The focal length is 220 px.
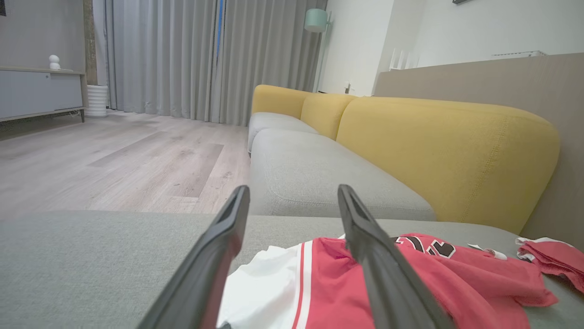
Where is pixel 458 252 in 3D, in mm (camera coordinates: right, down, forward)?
(231, 109, 301)

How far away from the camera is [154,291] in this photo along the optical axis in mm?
221

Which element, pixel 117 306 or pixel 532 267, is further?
pixel 532 267

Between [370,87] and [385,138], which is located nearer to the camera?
[385,138]

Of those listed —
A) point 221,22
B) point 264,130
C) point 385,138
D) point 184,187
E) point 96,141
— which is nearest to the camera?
point 385,138

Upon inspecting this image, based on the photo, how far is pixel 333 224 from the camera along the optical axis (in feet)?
1.390

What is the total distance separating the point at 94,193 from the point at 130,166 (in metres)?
0.404

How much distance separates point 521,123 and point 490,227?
310 millimetres

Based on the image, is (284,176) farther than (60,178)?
No

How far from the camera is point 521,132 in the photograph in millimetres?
593

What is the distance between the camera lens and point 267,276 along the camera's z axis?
247mm

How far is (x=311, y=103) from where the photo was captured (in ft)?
7.650

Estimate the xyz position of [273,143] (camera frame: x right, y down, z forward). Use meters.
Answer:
(-0.089, -0.150, 1.099)

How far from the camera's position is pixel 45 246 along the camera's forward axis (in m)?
0.257

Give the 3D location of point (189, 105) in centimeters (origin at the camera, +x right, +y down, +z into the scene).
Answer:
(-152.2, -102.0, 330.7)

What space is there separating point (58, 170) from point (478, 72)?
220.0cm

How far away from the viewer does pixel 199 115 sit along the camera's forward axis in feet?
11.071

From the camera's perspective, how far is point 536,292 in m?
0.257

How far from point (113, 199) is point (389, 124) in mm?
1354

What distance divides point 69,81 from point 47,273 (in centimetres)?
263.2

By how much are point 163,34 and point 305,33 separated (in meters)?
1.970

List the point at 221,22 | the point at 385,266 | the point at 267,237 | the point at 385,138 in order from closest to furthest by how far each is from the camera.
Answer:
the point at 385,266, the point at 267,237, the point at 385,138, the point at 221,22

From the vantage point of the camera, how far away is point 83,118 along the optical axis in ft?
7.226
